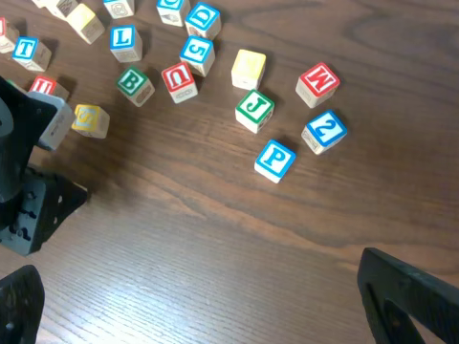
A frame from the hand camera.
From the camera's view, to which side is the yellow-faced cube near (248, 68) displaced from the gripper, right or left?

Right.

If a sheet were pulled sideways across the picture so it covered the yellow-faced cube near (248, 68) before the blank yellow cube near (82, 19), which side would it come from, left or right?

Right.

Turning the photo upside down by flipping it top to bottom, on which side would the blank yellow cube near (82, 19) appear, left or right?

Left.

